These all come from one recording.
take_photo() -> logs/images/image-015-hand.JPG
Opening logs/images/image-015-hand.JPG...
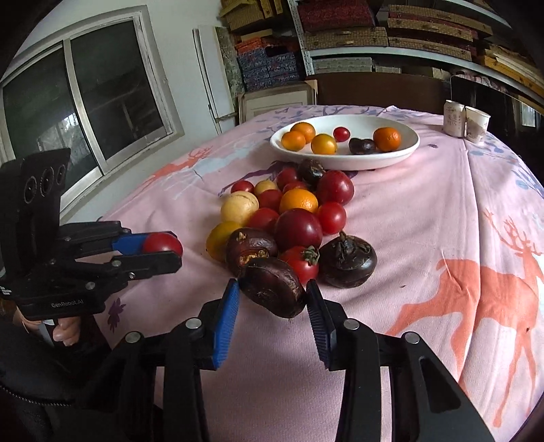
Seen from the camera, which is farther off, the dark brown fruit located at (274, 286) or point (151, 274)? point (151, 274)
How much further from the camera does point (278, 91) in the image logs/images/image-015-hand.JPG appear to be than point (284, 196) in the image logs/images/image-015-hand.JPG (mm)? 1052 mm
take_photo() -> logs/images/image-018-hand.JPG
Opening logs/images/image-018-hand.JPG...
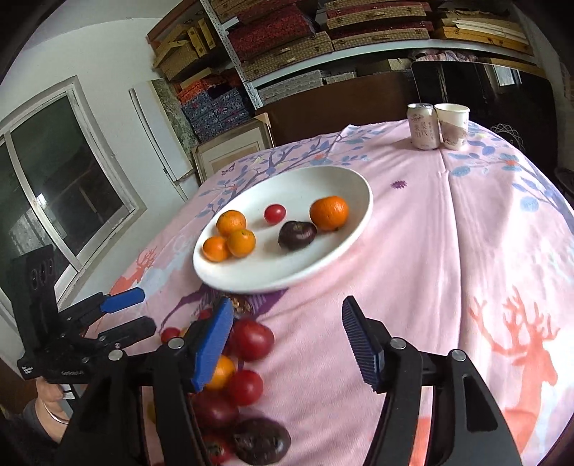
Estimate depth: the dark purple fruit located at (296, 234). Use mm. 251 mm
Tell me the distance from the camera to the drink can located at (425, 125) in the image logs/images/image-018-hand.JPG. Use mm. 316 mm
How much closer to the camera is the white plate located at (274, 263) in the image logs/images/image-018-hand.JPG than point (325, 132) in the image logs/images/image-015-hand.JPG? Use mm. 130 mm
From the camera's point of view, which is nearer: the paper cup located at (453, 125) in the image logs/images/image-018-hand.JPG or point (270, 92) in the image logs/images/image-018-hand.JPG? the paper cup located at (453, 125) in the image logs/images/image-018-hand.JPG
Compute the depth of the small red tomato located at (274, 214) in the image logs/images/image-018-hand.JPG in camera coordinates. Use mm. 310 mm
